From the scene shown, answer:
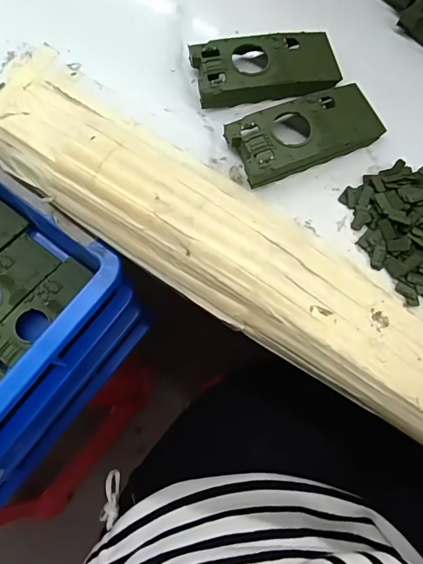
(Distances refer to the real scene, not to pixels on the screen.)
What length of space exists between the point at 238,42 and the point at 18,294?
26.2 centimetres

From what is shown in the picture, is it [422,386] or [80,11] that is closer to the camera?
[422,386]

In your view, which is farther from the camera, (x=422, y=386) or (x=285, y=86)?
(x=285, y=86)

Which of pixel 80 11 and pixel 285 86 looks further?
pixel 80 11

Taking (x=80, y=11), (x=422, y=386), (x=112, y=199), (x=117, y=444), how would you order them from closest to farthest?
(x=422, y=386)
(x=112, y=199)
(x=80, y=11)
(x=117, y=444)

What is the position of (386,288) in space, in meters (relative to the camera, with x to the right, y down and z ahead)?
(0.112, 0.004, 0.268)

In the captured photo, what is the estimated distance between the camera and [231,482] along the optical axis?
0.357 meters

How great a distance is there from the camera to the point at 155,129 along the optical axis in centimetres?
30.0

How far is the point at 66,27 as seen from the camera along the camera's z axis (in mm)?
329

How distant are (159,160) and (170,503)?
0.905 feet

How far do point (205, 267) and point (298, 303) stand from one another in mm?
62

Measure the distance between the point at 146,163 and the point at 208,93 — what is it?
0.065 metres

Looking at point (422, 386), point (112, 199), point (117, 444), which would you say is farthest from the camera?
point (117, 444)

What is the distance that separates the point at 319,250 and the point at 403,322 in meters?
0.068

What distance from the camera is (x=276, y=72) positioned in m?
0.295

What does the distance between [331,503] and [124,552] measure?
175mm

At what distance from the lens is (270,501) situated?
348 mm

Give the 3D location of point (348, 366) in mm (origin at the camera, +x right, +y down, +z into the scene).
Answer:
(84, 52, 256)

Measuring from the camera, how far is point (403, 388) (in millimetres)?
251

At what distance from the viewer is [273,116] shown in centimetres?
28.0

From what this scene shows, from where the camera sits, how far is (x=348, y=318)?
0.858 feet

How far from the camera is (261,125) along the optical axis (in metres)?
0.277

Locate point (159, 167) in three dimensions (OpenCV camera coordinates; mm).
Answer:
(-35, -78, 284)
